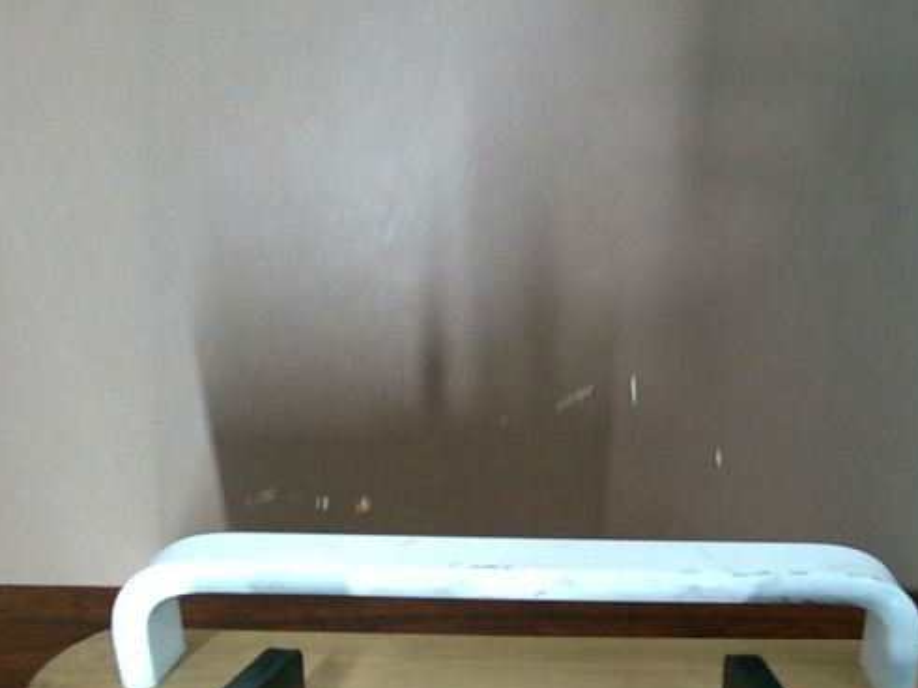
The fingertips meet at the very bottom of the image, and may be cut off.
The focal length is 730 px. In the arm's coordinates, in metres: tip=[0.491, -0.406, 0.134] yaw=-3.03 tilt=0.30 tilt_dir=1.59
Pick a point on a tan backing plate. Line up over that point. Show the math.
Tan backing plate: at (516, 681)
Spot straight below the gripper: (541, 414)
Gap right in the image ≈ 0.000 m
Gap up in the image ≈ -0.013 m
Image right, in the arm's axes = (cos(yaw), sin(yaw)) = (cos(-3.03), sin(-3.03)) = (-0.994, -0.111)
Image up, in the arm's axes = (-sin(yaw), cos(yaw)) = (0.111, -0.994)
Move = gap right × image right + gap up × image up = 0.000 × (-0.994, -0.111) + (-0.013) × (0.111, -0.994) = (-0.001, 0.013) m
Target = tip + move = (0.491, -0.406) + (-0.001, 0.013) = (0.490, -0.393) m
Length of the move = √((-0.001)² + 0.013²) = 0.013 m
Lined up before moving (within 0.02 m)? 0.013 < 0.02, so yes
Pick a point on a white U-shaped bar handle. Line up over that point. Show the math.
White U-shaped bar handle: at (516, 571)
Spot straight below the gripper: (541, 414)
Gap right in the image ≈ 0.002 m
Gap up in the image ≈ 0.024 m (measured parallel to the ground, though from here the point appears below the landing spot)
Image right, in the arm's axes = (cos(yaw), sin(yaw)) = (cos(-3.03), sin(-3.03)) = (-0.994, -0.111)
Image up, in the arm's axes = (-sin(yaw), cos(yaw)) = (0.111, -0.994)
Move = gap right × image right + gap up × image up = 0.002 × (-0.994, -0.111) + 0.024 × (0.111, -0.994) = (0.001, -0.024) m
Target = tip + move = (0.491, -0.406) + (0.001, -0.024) = (0.492, -0.430) m
Length of the move = √(0.001² + (-0.024)²) = 0.024 m
Lined up before moving (within 0.02 m)? 0.024 ≥ 0.02, so no
